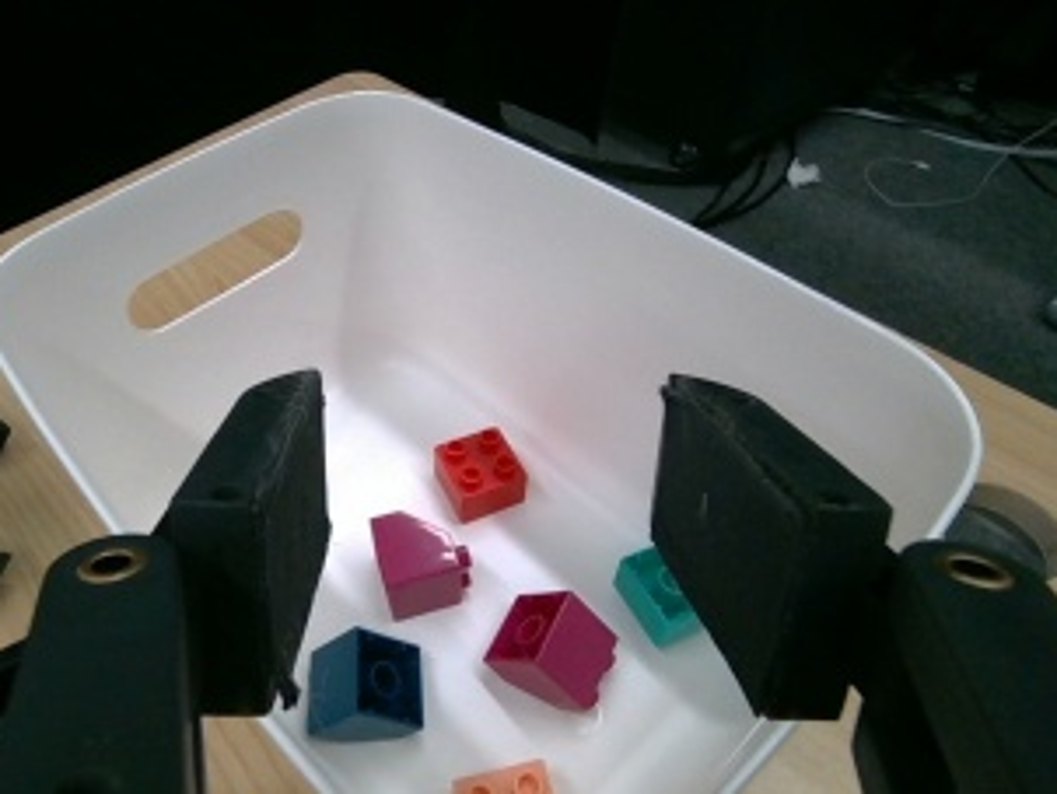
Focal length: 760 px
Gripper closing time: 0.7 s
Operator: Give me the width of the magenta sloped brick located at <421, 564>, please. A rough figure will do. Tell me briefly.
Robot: Probably around 34 mm.
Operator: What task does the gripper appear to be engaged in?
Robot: Picking toy bricks from a bin
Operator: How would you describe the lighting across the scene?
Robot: The interior of the container is brightly lit, whereas the background is very dark.
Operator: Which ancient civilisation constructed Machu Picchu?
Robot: Machu Picchu was constructed by the Inca civilisation in the fifteenth century.
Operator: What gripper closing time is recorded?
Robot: 0.7 seconds
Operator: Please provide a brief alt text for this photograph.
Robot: A pair of black gripper fingers is positioned above a white container holding several colourful toy bricks.
